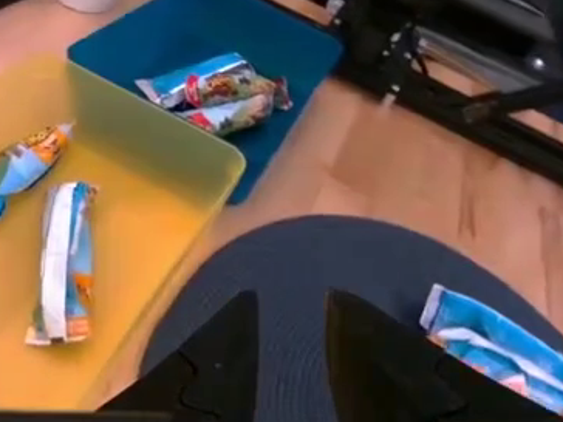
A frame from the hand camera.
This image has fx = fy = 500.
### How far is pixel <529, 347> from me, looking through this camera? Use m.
0.405 m

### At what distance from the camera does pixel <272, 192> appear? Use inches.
18.2 in

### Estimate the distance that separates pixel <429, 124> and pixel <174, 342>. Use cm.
46.5 cm

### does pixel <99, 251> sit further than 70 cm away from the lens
No

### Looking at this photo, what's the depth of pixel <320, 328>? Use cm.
37.5 cm

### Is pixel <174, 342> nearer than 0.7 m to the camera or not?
Yes

